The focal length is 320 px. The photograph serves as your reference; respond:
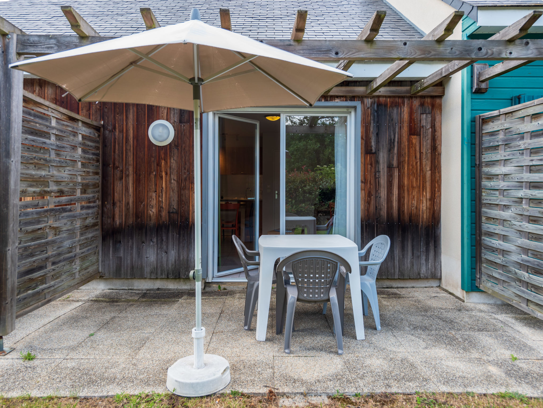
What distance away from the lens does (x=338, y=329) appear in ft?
8.32

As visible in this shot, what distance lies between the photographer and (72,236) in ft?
11.7

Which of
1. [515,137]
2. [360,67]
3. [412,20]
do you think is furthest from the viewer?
[412,20]

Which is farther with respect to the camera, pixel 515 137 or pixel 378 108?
pixel 378 108

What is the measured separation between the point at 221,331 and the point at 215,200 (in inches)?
76.9

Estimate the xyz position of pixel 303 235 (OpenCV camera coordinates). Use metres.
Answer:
(0.38, 0.37, 3.79)

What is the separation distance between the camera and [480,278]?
371cm

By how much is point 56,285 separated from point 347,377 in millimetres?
2940

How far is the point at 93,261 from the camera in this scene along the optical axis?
4.08 metres

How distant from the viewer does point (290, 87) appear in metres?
2.46

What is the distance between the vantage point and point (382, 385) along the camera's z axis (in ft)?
6.91

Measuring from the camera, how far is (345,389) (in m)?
2.06

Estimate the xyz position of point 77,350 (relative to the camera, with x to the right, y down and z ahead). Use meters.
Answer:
(-1.56, 1.17, 2.58)

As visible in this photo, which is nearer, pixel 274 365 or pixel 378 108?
pixel 274 365

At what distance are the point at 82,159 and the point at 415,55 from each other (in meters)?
3.62

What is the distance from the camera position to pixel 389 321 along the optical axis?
3.18 metres

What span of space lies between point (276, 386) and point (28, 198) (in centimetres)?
318

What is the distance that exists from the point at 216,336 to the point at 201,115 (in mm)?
2762

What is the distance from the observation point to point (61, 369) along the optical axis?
229 cm

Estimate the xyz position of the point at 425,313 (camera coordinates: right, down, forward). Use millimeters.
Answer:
(1619, 1153, 3383)

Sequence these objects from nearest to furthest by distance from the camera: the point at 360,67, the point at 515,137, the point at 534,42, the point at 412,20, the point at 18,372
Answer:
the point at 18,372
the point at 534,42
the point at 515,137
the point at 360,67
the point at 412,20

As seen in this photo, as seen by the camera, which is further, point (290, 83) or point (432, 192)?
point (432, 192)

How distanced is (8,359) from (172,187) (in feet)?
7.89
